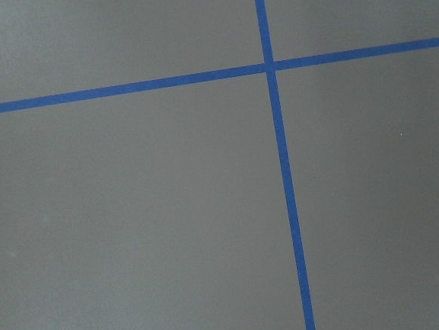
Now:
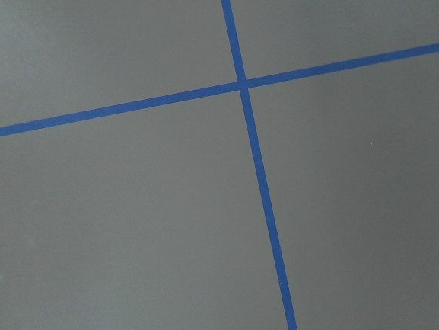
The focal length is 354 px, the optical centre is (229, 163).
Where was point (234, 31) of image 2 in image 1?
[264, 10]
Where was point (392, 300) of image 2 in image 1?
[412, 296]
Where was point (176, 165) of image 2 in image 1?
[197, 147]
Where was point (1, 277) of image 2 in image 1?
[14, 254]
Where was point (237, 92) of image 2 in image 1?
[264, 74]
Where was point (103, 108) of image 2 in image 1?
[124, 85]
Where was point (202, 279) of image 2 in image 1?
[219, 265]
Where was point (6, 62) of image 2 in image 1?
[25, 32]
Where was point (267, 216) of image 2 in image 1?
[288, 205]
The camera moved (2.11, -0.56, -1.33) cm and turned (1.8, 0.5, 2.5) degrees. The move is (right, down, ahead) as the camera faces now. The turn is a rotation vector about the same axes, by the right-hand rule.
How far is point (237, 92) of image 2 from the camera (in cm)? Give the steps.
Same point in image 1: (264, 74)
Lens distortion: small
Without the rotation = (264, 74) rotated by (-1.8, -0.5, -2.5) degrees = (257, 84)
Parallax in x = 257 - 237 = 20 px
Pixels from centre = 257 - 229 = 28 px
Depth = (focal length × move right - pixels from centre × move ahead) / parallax = (354 × 2.11 - 28 × (-1.33)) / 20 = (746.94 - (-37.24)) / 20 = 784.18 / 20 = 39.2 cm
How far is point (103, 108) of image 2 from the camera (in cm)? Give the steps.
Same point in image 1: (124, 85)
Lens distortion: small
Without the rotation = (124, 85) rotated by (-1.8, -0.5, -2.5) degrees = (118, 101)
Parallax in x = 118 - 103 = 15 px
Pixels from centre = 118 - 229 = -111 px
Depth = (focal length × move right - pixels from centre × move ahead) / parallax = (354 × 2.11 - (-111) × (-1.33)) / 15 = (746.94 - 147.63) / 15 = 599.31 / 15 = 40.0 cm
